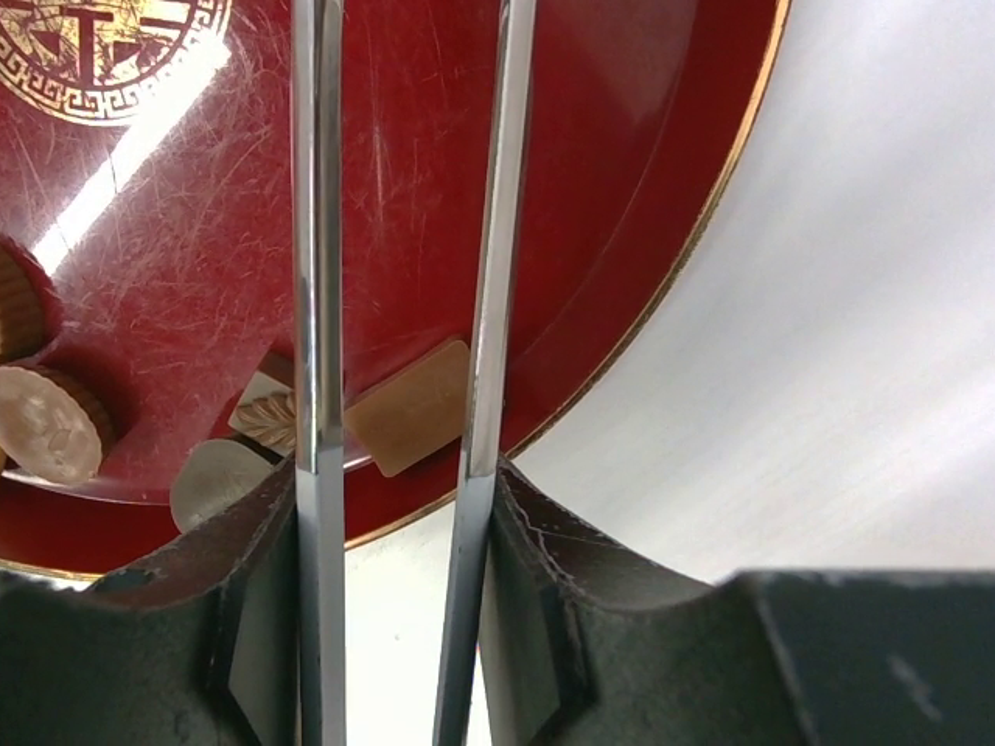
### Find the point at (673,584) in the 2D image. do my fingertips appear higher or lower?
Higher

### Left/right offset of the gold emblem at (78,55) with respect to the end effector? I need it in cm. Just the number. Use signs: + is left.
+7.7

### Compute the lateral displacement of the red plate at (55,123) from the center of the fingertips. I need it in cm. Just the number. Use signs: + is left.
+8.5

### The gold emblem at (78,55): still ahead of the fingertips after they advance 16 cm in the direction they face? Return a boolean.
False

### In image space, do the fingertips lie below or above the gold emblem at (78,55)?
Below

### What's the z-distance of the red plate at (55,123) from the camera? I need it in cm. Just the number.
16.6

